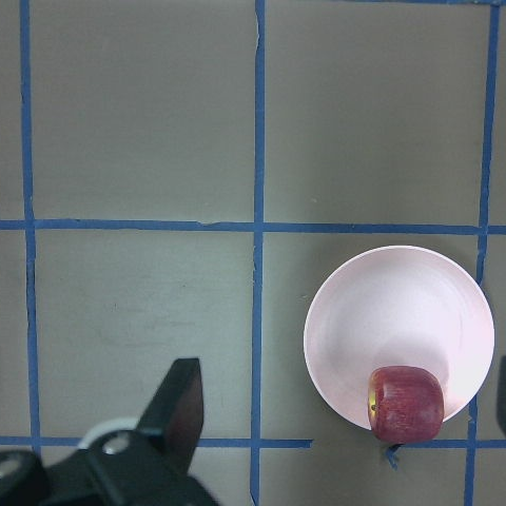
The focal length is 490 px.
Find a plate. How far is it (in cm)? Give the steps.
Location: (400, 305)
Edges: (304, 345), (493, 324)
Size in pixels = √((493 − 304)² + (345 − 324)²) = 190 px
Actual size ≈ 19.6 cm
Distance = focal length × actual size / size in pixels = 490 × 19.6 / 190 = 50.5 cm
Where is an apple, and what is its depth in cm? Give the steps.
Location: (406, 410)
Edges: (405, 366), (405, 443)
Size in pixels = 443 − 366 = 77 px
Actual size ≈ 7.2 cm
Distance = focal length × actual size / size in pixels = 490 × 7.2 / 77 = 45.8 cm
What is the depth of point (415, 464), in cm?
54.9
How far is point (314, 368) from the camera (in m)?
0.513
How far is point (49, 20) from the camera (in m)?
0.497
